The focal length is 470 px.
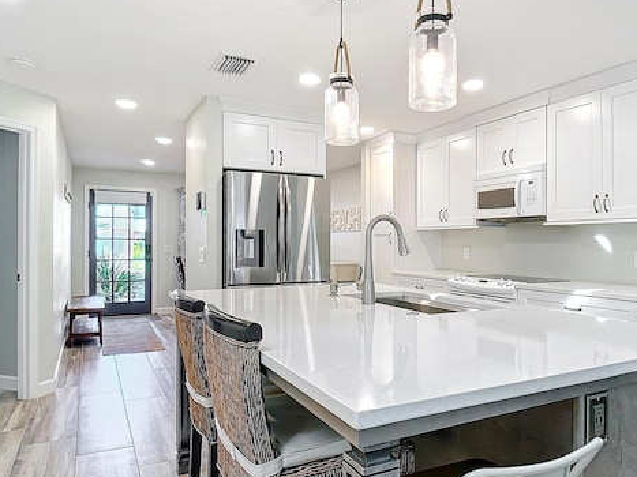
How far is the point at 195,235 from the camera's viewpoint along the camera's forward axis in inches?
175

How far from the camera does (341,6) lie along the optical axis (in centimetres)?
236

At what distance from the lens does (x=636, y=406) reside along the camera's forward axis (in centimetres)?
121

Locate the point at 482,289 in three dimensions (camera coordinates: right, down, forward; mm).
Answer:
(1345, 420, 3762)

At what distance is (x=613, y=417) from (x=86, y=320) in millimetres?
6952

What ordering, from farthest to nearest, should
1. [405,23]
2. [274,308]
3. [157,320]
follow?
[157,320]
[405,23]
[274,308]

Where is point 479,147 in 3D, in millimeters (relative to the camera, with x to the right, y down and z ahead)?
(1493, -837, 4267)

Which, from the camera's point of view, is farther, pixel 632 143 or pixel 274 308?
pixel 632 143

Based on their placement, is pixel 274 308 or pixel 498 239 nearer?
pixel 274 308

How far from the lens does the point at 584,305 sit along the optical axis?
9.65 feet

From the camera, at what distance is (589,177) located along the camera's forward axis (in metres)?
3.28

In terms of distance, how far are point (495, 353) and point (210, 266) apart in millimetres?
3108

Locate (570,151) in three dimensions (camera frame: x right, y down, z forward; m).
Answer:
(1.90, -0.65, 3.42)

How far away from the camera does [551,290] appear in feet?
10.5

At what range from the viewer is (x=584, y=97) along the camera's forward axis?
3.31 m

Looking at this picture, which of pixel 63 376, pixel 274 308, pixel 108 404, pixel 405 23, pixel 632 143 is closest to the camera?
pixel 274 308

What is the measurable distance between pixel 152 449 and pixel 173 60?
2.43 meters

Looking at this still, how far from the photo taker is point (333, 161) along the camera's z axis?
6812 millimetres

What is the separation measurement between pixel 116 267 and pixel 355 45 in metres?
6.45

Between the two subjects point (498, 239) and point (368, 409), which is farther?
point (498, 239)

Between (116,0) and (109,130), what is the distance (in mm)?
3104

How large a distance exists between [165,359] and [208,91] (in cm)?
275

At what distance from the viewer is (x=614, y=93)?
310 centimetres
